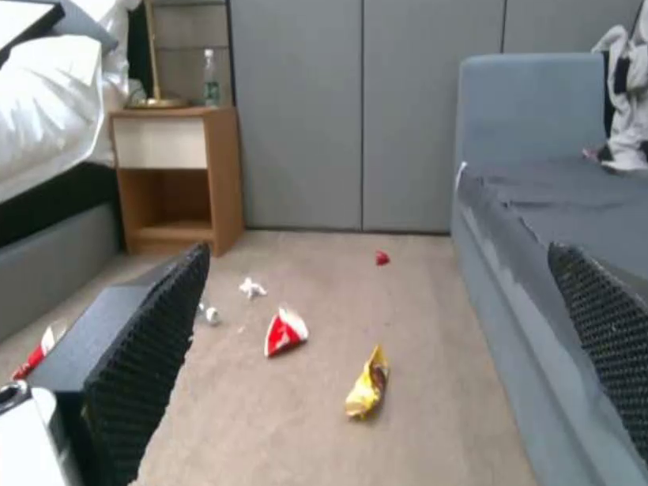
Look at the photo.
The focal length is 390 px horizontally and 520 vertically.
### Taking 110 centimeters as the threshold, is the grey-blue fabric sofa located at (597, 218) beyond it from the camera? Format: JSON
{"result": false}

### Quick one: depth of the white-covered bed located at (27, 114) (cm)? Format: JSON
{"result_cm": 111.0}

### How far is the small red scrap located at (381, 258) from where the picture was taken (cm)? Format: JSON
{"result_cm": 139.3}

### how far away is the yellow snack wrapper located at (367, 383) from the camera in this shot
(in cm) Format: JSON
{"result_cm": 81.7}

